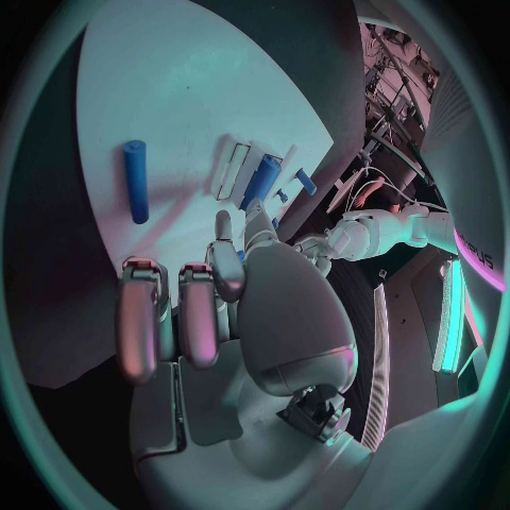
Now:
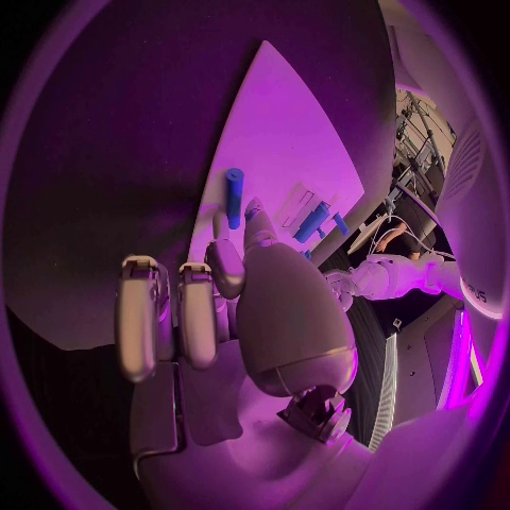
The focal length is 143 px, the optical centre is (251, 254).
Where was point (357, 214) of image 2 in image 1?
[329, 169]
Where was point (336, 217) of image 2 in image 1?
[299, 175]
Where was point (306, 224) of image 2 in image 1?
[251, 188]
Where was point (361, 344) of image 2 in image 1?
[349, 300]
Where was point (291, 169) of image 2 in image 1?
[205, 119]
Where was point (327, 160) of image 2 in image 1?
[266, 99]
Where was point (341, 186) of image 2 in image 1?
[299, 134]
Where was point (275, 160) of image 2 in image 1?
[172, 115]
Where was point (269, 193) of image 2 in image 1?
[182, 161]
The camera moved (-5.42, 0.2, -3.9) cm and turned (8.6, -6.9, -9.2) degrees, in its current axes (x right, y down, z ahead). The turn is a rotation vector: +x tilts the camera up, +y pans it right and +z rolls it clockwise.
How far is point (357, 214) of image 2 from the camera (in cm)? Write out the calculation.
In image 1: (329, 169)
Lens distortion: too large to triangulate
Depth by eye ≈ 42.1 cm
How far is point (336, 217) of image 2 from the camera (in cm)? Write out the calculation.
In image 1: (299, 175)
Lens distortion: too large to triangulate
Depth by eye ≈ 27.4 cm
